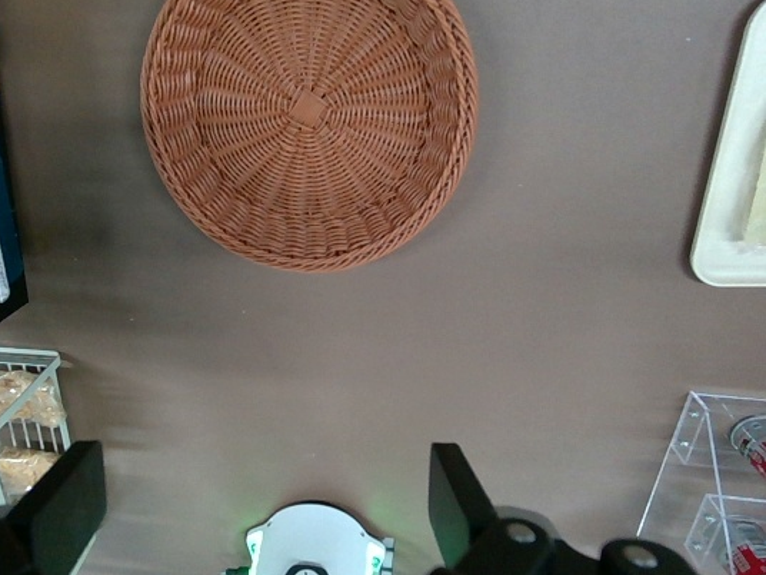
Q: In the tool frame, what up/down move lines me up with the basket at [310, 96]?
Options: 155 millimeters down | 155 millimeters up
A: 155 millimeters up
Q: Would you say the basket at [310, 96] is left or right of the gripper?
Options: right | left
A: right
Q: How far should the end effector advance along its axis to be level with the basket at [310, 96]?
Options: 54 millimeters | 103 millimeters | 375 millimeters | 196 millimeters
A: 375 millimeters
